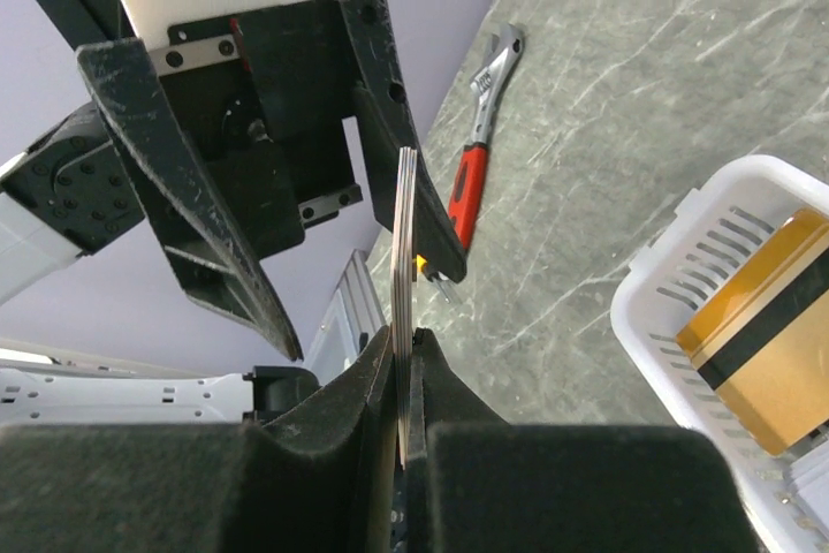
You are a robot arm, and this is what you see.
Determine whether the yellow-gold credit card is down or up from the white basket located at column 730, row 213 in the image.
Down
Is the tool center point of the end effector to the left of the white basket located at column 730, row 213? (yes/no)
Yes
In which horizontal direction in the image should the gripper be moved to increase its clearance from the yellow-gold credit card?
Left
